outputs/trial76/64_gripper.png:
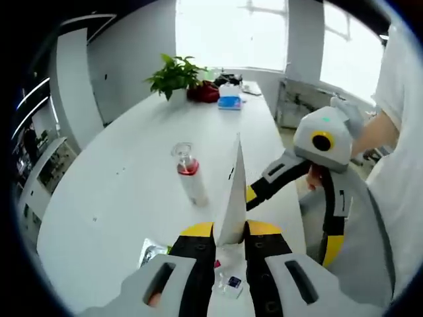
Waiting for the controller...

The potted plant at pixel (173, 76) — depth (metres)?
0.697
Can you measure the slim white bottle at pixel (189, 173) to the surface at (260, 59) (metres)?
2.217
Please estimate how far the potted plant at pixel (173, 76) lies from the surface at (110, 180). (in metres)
0.680
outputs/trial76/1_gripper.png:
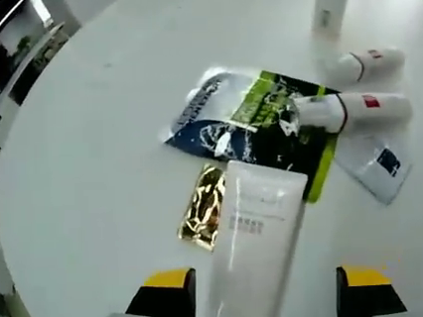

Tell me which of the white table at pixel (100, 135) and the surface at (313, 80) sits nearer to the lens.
surface at (313, 80)
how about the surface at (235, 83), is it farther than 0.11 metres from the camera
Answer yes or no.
Yes.
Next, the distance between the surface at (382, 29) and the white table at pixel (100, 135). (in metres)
0.452
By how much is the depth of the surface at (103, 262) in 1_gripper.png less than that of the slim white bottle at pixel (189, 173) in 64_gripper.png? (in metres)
0.069
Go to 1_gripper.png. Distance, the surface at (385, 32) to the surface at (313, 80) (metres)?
0.208
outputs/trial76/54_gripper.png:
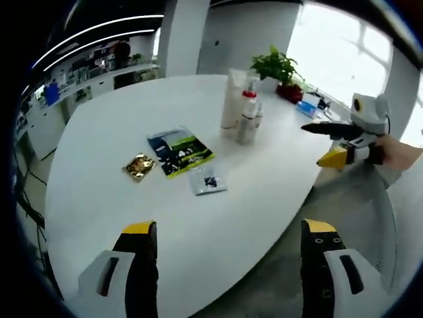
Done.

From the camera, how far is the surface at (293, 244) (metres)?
0.196
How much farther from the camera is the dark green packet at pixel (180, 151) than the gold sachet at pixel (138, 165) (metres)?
0.049
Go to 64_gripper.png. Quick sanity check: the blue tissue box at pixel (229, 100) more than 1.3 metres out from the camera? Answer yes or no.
No.
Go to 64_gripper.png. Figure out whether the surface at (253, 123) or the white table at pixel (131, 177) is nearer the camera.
white table at pixel (131, 177)
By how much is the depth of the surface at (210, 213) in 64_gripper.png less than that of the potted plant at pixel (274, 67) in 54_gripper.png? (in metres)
0.482
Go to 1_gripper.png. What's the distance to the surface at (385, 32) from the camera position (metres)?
0.207
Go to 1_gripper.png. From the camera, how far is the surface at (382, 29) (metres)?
0.211
